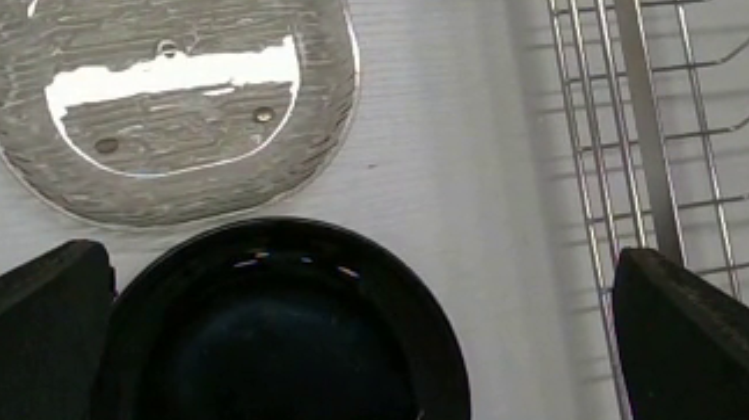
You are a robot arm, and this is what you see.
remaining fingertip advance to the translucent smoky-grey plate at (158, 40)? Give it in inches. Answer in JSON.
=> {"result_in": 7}
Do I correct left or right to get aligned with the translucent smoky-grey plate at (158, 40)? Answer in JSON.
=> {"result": "left"}
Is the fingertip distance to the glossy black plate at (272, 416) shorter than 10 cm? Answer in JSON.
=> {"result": false}
